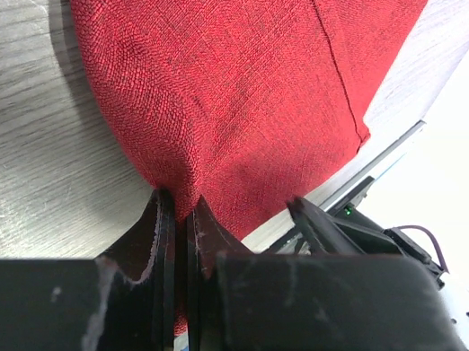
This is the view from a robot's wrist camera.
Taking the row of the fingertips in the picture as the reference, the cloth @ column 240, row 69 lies above it.
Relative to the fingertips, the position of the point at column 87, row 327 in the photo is lower.
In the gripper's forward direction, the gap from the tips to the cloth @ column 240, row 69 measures 4.4 cm.
